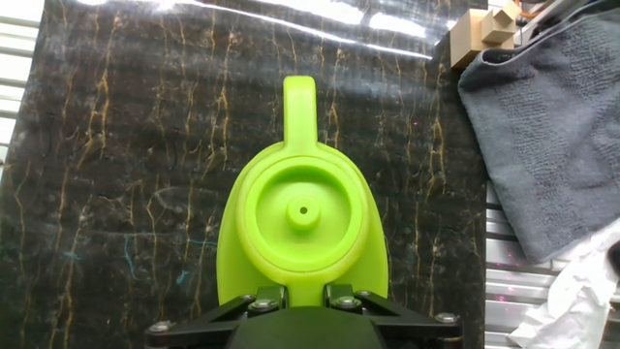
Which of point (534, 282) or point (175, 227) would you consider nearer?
point (175, 227)

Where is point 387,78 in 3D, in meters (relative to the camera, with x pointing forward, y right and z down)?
(0.613, 0.104, -0.129)

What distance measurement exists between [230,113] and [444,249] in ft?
1.100

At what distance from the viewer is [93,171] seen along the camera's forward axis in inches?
21.09

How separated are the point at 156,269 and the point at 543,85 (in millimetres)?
583

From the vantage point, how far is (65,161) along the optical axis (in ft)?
1.747

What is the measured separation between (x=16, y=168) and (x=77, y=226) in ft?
0.329

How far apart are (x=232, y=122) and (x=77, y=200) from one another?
0.683ft

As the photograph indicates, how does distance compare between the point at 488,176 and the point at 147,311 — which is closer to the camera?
the point at 147,311

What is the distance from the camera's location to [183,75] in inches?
22.53

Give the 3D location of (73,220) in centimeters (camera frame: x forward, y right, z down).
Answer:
(52.3, -28.5, 6.0)

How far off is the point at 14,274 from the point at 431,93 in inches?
22.48

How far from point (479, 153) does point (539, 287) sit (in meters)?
0.197

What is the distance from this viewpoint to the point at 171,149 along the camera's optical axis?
0.554 m

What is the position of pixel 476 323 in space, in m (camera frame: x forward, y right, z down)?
(0.574, 0.213, 0.199)

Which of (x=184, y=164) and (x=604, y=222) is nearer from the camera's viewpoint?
(x=184, y=164)

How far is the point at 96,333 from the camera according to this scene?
506mm

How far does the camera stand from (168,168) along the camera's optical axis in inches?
21.62

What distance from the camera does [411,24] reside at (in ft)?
2.078

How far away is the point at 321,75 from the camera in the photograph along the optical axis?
600 mm

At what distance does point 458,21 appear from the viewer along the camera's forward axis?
612 mm
